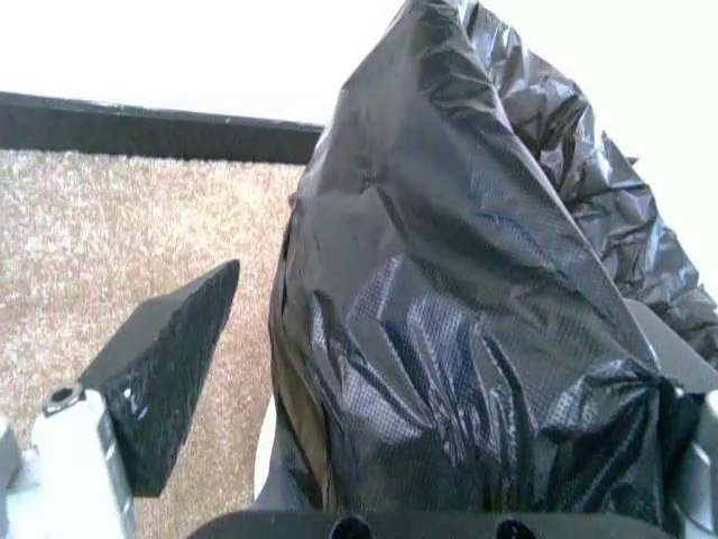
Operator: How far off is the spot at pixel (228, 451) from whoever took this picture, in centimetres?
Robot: Approx. 33.3 centimetres
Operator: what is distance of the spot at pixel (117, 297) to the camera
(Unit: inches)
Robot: Approx. 13.5 inches
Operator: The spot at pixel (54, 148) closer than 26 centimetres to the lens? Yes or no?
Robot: No
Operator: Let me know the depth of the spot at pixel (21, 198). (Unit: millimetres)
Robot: Approx. 342 millimetres
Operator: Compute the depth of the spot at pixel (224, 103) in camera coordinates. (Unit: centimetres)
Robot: Approx. 41.2 centimetres
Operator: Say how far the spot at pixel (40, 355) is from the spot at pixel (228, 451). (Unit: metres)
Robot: Approx. 0.165 metres
